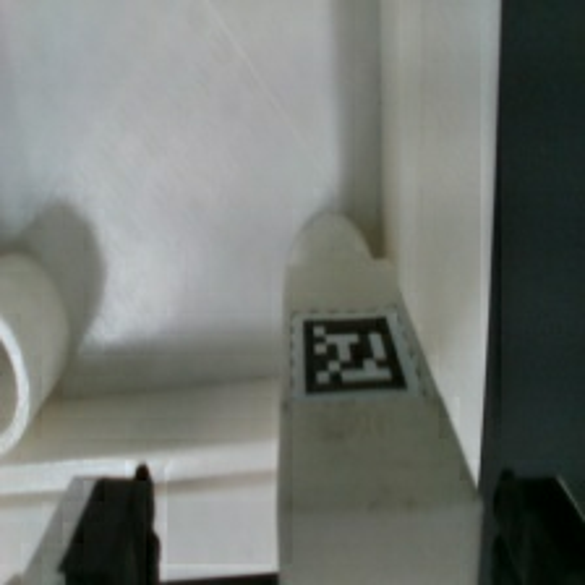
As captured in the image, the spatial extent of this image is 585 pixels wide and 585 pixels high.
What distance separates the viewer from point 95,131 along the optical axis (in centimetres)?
14.0

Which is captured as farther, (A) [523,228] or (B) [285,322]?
(A) [523,228]

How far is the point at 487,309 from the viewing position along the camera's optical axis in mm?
124

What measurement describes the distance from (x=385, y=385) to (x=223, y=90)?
0.275 ft

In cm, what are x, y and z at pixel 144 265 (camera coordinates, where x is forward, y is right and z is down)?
(14.9, -5.5, -0.5)

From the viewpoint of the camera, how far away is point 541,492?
79 mm

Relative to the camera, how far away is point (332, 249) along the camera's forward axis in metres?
0.136

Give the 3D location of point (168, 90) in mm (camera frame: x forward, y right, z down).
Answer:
(137, -42, -37)

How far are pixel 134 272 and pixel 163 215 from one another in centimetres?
1.7

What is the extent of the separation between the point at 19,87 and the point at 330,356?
0.389 ft

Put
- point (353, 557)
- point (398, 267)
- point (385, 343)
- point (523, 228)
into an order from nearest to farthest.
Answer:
point (353, 557) → point (385, 343) → point (398, 267) → point (523, 228)

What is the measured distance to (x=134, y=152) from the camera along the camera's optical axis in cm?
14.1

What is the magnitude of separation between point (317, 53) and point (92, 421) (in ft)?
0.348

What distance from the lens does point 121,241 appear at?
0.147 meters

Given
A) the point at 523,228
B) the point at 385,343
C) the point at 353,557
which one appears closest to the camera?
the point at 353,557

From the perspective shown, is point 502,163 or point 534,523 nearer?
point 534,523

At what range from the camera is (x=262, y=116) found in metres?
0.139

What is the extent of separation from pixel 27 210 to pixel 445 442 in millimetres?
144

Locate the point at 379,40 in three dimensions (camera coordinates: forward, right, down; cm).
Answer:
(13.4, 2.7, -4.5)

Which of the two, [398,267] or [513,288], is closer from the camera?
[398,267]

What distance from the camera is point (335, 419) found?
0.077 meters

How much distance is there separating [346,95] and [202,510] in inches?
3.58

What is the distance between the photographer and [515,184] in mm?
145
